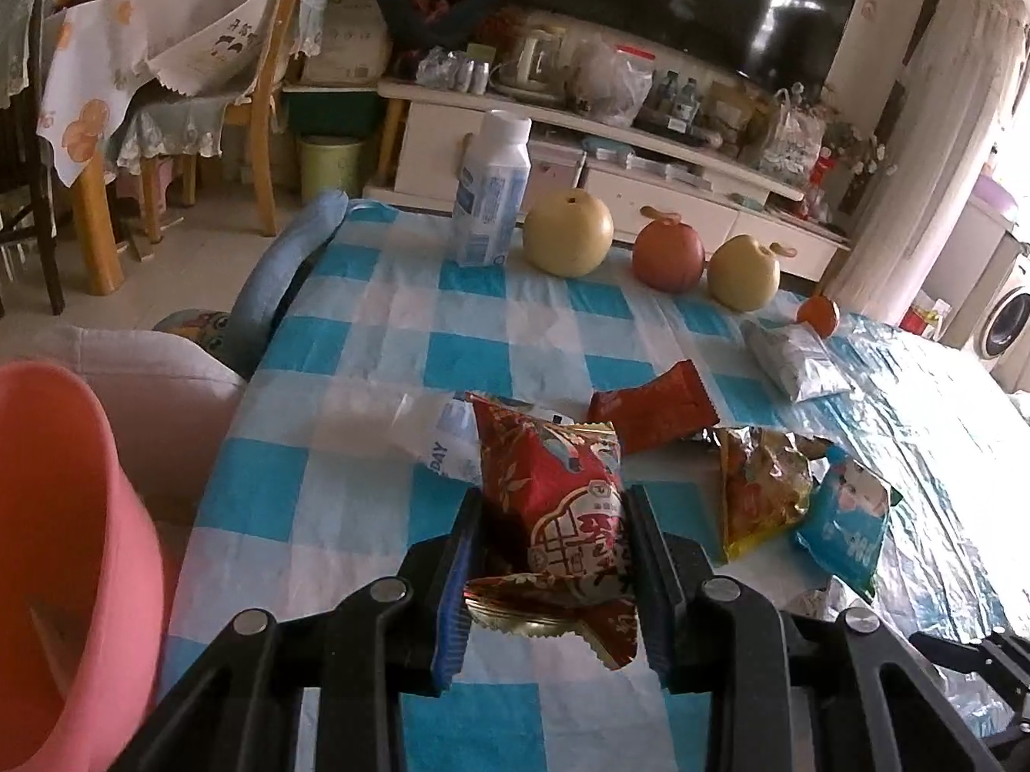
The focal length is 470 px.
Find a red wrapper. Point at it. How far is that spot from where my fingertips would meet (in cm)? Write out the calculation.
Where the fingertips would meet: at (554, 504), depth ≈ 13.1 cm
Red wrapper: at (652, 407), depth ≈ 26.9 cm
Forward = object depth - fingertip depth = 26.9 - 13.1 = 13.8 cm
Right of the fingertips ≈ 5.6 cm
Down from the fingertips ≈ -2.0 cm
Straight-line distance = √(forward² + right² + down²) = √(13.8² + 5.6² + (-2.0)²) = 15.0 cm
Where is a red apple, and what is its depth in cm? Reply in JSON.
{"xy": [669, 257], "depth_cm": 43.4}
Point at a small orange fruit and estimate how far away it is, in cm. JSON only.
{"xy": [819, 316], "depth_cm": 47.6}
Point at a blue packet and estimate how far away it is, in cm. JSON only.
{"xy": [844, 519], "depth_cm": 24.9}
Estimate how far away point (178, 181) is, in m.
1.152
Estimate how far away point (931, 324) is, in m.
1.794
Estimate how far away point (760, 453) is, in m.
0.270
